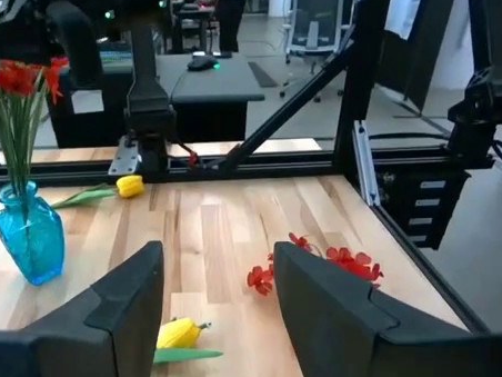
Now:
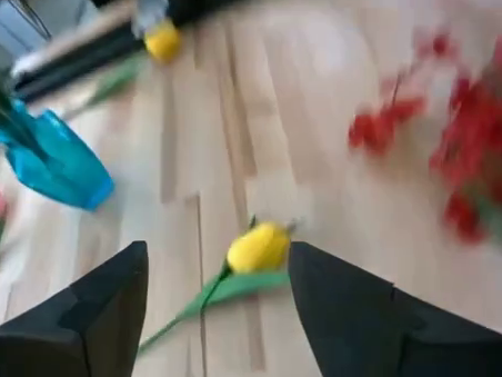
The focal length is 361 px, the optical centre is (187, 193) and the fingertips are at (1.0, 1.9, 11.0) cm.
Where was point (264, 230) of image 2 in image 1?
[186, 321]
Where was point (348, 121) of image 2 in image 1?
[247, 271]
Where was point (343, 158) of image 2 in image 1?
[240, 294]
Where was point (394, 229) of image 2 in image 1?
[264, 343]
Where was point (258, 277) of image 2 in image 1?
[175, 352]
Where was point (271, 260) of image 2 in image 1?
[187, 343]
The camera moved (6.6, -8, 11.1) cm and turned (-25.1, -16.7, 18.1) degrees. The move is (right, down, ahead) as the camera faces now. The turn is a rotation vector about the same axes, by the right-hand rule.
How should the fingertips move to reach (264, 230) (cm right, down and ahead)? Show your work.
In image 1: (186, 321)
Lens distortion: small
With the camera's turn undone = (186, 321) rotated by (25.1, 16.7, -18.1) degrees = (307, 138)
Disparity in y = 138 - 230 = -92 px
Pixels from centre = 138 - 193 = -55 px
Depth = (focal length · move down - pixels from centre · move ahead) / disparity = (361 · (-8) - (-55) · 11.1) / (-92) = (-2888 - (-610.5)) / (-92) = -2277.5 / (-92) = 24.8 cm
Right of the camera = (x - centre x) · depth / focal length = (264 - 187) · 24.8 / 361 = 5.3 cm
Down from the camera = (y - centre y) · depth / focal length = (230 - 193) · 24.8 / 361 = 2.5 cm
From the fingertips = (right, down, depth) - fingertips = (5.3, 2.5, 24.8) - (1.0, 1.9, 11.0) = (4.3, 0.6, 13.8) cm
If I closed now, would that point be between the fingertips? no
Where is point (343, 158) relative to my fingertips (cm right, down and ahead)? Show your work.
In image 1: (240, 294)
Lens distortion: small
With the camera's turn undone = (240, 294) rotated by (25.1, 16.7, -18.1) degrees = (360, 95)
Disparity in y = 95 - 158 = -63 px
Pixels from centre = 95 - 193 = -98 px
Depth = (focal length · move down - pixels from centre · move ahead) / disparity = (361 · (-8) - (-98) · 11.1) / (-63) = (-2888 - (-1087.8)) / (-63) = -1800.2 / (-63) = 28.6 cm
Right of the camera = (x - centre x) · depth / focal length = (343 - 187) · 28.6 / 361 = 12.4 cm
Down from the camera = (y - centre y) · depth / focal length = (158 - 193) · 28.6 / 361 = -2.8 cm
From the fingertips = (right, down, depth) - fingertips = (12.4, -2.8, 28.6) - (1.0, 1.9, 11.0) = (11.4, -4.7, 17.6) cm
If I closed now, would that point be between the fingertips? no
